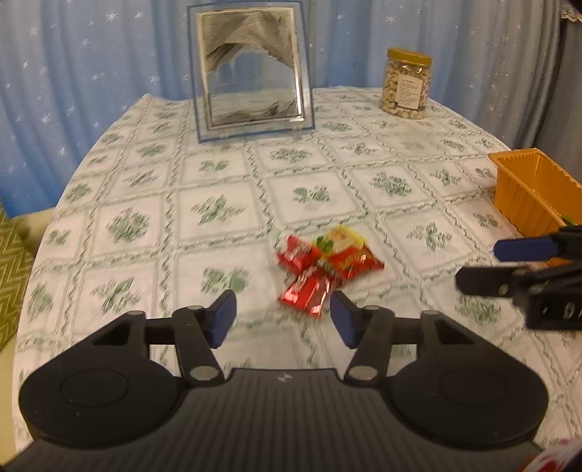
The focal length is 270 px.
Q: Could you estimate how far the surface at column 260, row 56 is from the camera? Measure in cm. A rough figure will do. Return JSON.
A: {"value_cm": 33}
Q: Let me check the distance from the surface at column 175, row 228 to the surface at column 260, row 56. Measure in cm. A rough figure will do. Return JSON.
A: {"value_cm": 27}
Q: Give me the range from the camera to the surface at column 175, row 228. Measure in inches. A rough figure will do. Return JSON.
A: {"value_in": 10}
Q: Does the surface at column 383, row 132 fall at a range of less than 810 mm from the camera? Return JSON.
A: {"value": true}
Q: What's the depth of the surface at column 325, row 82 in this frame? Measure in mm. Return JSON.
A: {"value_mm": 663}
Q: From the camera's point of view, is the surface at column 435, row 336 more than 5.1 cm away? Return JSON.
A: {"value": true}
